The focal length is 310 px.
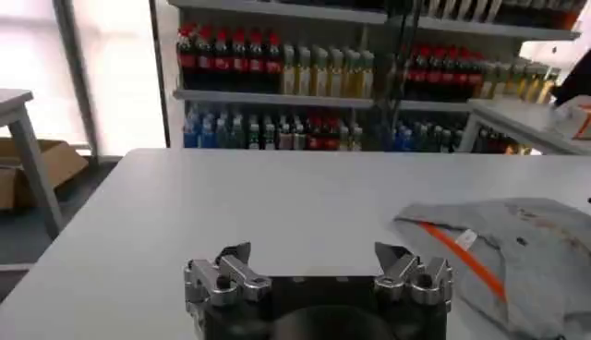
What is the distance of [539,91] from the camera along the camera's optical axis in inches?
60.56

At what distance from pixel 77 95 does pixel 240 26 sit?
1.102 meters

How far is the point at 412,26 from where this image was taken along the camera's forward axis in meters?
1.177

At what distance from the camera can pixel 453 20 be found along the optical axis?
4.405 feet

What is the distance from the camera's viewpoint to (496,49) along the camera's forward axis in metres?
1.750

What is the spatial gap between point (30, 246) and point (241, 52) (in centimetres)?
127.5

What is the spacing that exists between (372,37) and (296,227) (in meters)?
1.496

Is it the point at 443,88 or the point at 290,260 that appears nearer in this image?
the point at 290,260

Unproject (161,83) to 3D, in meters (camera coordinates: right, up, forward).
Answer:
(-0.524, 0.349, 1.173)

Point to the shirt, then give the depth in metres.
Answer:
(503, 254), 0.388 metres

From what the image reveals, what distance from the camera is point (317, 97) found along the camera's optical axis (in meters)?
1.368

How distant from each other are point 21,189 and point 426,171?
6.266 ft

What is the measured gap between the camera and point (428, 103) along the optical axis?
4.718 ft

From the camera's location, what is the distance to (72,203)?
1.641 metres

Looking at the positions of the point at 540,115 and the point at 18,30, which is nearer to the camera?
the point at 540,115

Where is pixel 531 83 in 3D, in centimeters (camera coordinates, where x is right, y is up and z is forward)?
(118.0, 45.3, 151.6)

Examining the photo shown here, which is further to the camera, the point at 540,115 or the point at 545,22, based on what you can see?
the point at 545,22

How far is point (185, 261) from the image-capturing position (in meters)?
0.356
